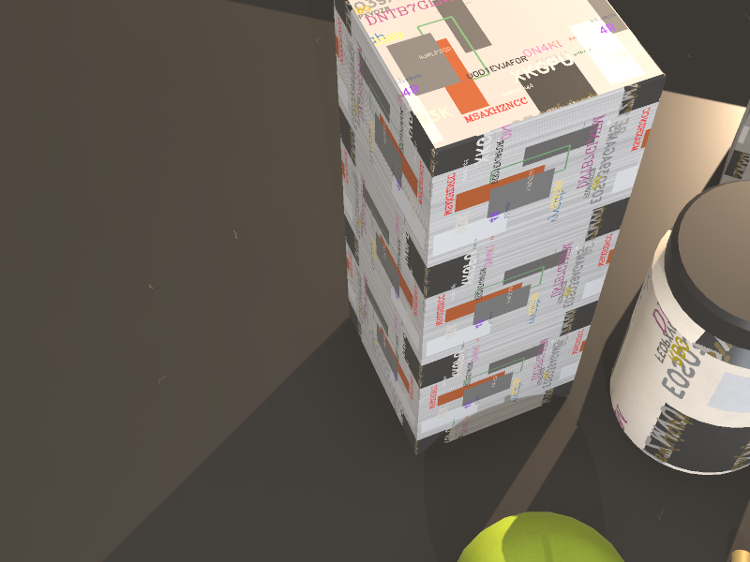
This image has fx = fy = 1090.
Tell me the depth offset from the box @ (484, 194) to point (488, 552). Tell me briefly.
Around 2.2 inches deeper.
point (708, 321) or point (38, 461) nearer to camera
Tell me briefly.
Going with point (708, 321).
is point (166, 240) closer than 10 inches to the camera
No
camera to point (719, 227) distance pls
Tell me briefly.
I'd say 14.7 inches.
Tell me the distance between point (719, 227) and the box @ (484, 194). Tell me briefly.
Around 4.2 inches.
